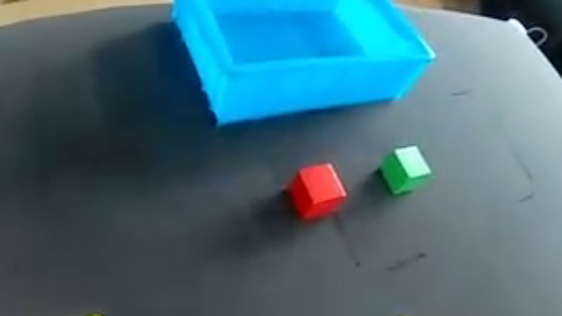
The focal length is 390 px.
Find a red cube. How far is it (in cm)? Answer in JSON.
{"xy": [318, 191], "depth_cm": 28.6}
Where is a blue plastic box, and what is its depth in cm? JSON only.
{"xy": [286, 36], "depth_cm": 41.4}
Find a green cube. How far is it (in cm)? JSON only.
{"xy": [406, 171], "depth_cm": 31.9}
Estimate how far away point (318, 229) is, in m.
0.303
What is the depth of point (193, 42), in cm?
34.9
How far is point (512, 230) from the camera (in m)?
0.353
